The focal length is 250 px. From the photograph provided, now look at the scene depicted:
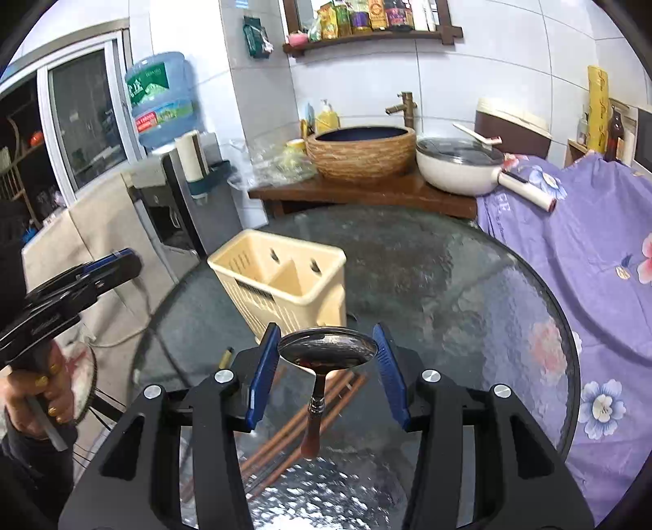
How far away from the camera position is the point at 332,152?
2.352 feet

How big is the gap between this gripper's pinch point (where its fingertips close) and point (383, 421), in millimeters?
197

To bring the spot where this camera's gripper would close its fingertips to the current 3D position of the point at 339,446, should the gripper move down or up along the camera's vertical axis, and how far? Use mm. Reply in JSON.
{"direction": "down", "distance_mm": 169}

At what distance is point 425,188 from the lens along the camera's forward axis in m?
0.707

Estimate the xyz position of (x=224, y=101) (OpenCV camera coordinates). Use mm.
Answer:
(-388, -619, 756)

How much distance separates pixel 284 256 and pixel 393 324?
18.8cm

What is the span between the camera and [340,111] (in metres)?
1.009

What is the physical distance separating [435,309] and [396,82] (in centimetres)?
95.8

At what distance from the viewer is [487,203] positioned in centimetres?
59.1

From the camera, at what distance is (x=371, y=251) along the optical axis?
0.502 m

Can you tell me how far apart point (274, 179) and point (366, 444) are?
886 millimetres

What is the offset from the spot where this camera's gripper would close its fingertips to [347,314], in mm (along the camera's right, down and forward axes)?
(32, 42, 254)

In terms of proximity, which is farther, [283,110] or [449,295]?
[283,110]

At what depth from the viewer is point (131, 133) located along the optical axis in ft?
2.572

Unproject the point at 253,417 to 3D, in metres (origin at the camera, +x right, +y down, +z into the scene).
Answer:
(-0.022, 0.047, 0.064)

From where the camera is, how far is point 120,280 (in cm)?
13.9

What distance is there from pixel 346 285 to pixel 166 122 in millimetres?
881

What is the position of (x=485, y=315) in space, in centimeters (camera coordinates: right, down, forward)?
(24.8, 8.1, 32.8)

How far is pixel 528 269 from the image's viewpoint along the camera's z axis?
37.9 centimetres

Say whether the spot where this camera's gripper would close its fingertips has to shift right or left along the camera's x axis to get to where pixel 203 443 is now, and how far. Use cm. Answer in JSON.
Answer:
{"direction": "left", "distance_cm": 3.3}

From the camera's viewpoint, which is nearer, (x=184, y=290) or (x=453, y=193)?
(x=184, y=290)

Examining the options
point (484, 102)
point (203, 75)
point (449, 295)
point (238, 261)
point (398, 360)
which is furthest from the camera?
point (203, 75)

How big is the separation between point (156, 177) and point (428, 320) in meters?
0.959

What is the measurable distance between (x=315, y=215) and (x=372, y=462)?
575 mm

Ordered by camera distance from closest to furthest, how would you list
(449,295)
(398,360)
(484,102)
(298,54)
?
(398,360) → (449,295) → (484,102) → (298,54)

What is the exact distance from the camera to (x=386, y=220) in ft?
1.939

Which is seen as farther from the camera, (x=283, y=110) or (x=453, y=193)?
(x=283, y=110)
